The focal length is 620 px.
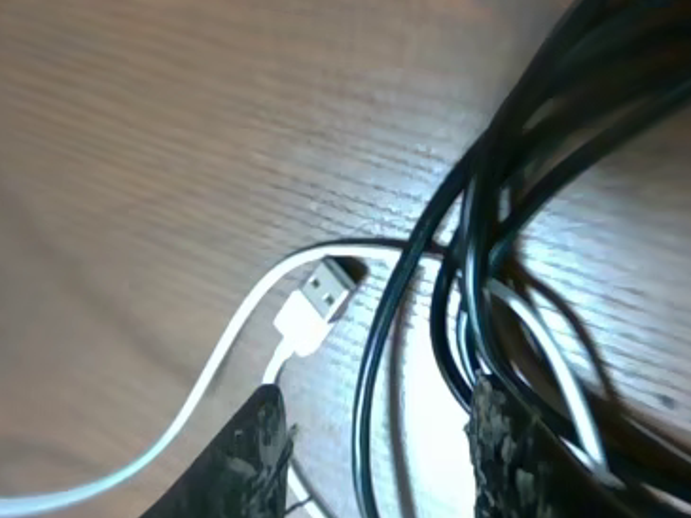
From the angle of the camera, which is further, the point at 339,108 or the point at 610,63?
the point at 339,108

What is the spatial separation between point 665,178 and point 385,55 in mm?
66

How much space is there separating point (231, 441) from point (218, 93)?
0.108 meters

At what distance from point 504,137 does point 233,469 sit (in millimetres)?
90

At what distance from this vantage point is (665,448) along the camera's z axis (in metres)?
0.142

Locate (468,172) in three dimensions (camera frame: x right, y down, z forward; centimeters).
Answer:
(2.8, -1.9, 13.7)

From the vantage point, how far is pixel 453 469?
170 millimetres

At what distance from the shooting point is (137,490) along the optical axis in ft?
0.774

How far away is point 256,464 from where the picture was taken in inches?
3.10

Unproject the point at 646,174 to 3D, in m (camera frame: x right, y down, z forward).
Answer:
(0.062, -0.017, 0.123)

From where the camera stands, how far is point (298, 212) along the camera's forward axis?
0.534 ft

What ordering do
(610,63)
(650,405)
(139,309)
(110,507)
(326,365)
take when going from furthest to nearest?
(110,507), (139,309), (326,365), (650,405), (610,63)

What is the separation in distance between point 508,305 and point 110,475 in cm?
17.4

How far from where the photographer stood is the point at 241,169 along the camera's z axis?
16.6cm

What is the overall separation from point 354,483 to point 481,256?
81mm

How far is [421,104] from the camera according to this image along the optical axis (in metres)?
0.139

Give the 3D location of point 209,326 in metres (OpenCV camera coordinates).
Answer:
(-0.041, 0.020, 0.190)

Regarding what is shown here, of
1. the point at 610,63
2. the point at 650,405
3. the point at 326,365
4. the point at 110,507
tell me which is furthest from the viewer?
the point at 110,507

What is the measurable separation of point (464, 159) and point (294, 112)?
0.148ft

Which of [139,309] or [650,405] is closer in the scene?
[650,405]

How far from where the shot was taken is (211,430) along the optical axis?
0.207m

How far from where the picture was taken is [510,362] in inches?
5.85
